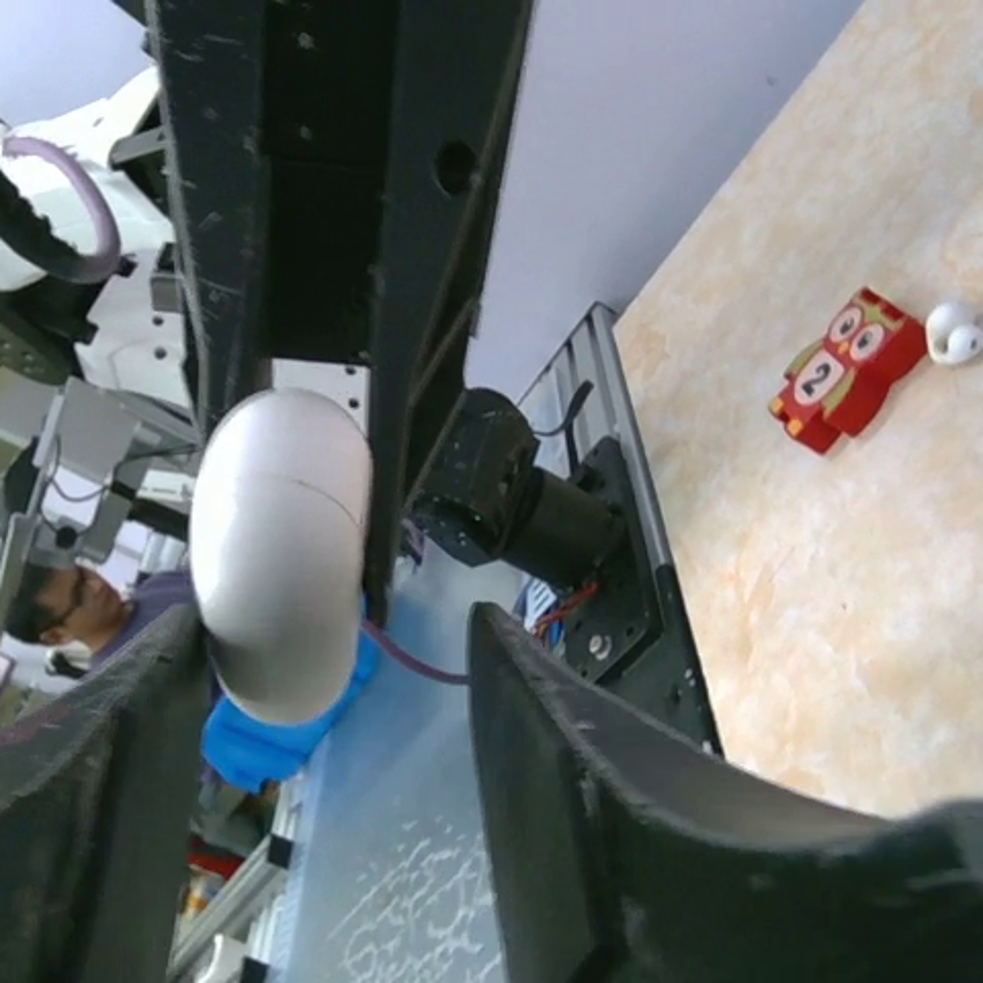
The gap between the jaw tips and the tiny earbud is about 325 mm.
